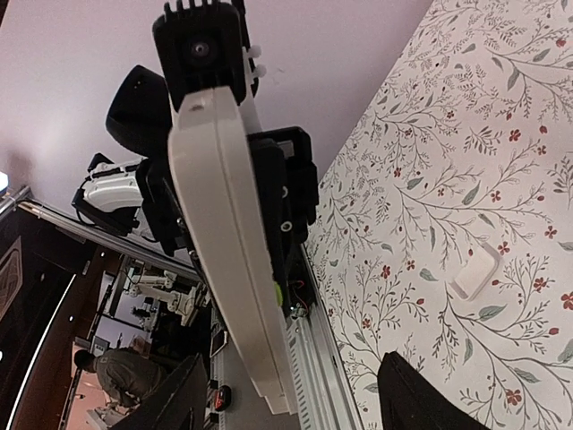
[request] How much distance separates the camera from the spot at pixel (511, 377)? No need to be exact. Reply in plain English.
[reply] The depth is 19 cm.
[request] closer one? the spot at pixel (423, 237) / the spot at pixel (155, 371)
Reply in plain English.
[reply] The spot at pixel (423, 237) is in front.
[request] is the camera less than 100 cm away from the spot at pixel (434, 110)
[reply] yes
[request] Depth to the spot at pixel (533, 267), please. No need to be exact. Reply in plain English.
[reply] It's 22 cm away.
